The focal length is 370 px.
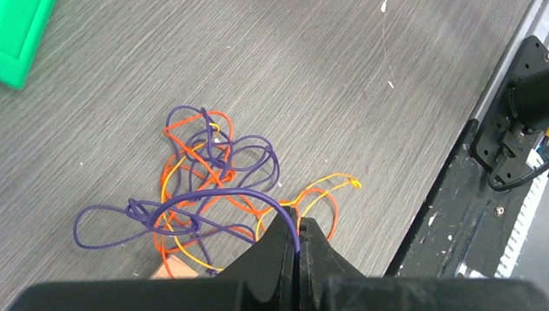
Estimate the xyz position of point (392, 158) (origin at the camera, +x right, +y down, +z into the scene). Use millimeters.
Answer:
(116, 3, 357)

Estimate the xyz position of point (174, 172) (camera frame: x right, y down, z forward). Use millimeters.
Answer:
(-75, 13, 289)

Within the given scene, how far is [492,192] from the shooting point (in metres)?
0.39

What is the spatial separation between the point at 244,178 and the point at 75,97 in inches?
5.25

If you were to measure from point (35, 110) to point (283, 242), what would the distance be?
0.782ft

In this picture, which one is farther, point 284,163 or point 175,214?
point 284,163

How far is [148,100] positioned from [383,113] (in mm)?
214

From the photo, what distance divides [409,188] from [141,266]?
0.812 ft

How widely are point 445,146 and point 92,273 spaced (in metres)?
0.34

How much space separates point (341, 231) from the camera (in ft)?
1.06

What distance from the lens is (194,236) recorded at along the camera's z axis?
285 mm

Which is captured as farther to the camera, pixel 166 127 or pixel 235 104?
pixel 235 104

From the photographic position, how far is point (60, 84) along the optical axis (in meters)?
0.28

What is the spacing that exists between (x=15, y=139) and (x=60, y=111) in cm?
3.2

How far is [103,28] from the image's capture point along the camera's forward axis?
0.29 m

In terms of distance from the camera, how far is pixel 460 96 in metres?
0.40

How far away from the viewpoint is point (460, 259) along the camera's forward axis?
36.0 centimetres

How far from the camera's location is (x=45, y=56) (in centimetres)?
27.7

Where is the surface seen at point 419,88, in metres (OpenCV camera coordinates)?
(0.153, -0.070, 0.384)

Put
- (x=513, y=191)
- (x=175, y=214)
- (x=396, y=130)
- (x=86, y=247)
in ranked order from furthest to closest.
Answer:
(x=513, y=191) → (x=396, y=130) → (x=175, y=214) → (x=86, y=247)

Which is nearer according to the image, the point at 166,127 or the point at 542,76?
the point at 166,127

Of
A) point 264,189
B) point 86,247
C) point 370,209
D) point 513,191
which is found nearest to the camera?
point 86,247

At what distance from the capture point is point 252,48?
0.33 meters
